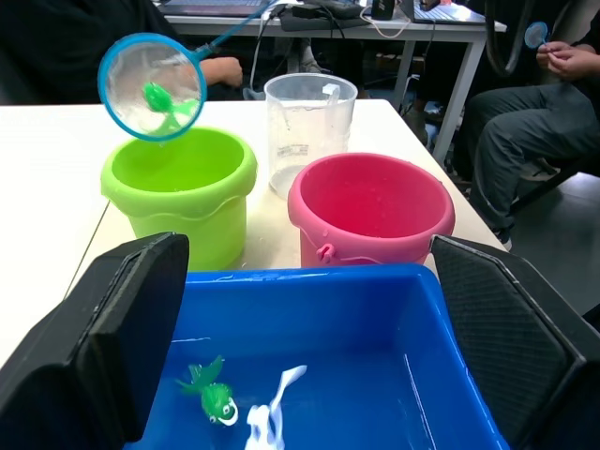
The white scrap located at (272, 413) is at a depth of 20.3 centimetres.
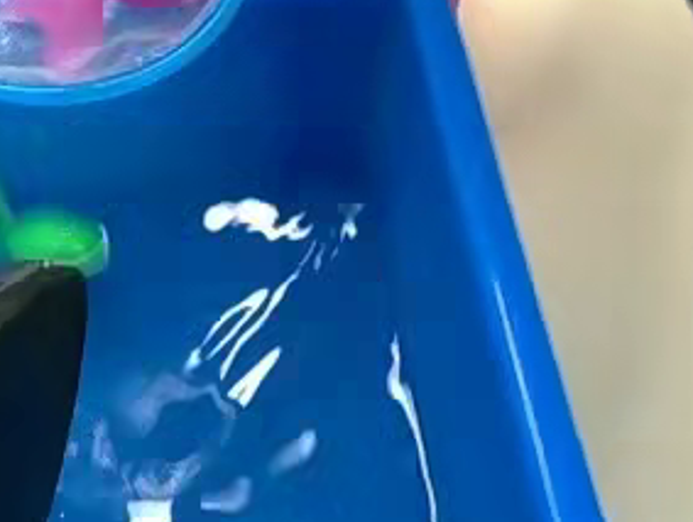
Pixel (258, 312) is at a depth of 22.1 centimetres.
